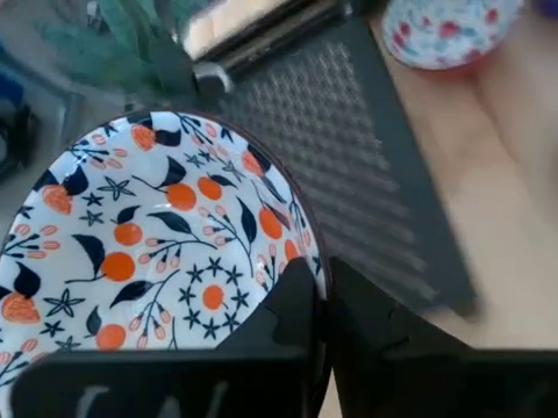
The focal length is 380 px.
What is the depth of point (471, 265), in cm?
30.5
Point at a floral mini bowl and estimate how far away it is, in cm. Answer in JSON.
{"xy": [441, 33], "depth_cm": 34.6}
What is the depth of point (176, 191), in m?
0.15
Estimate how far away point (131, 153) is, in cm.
14.0
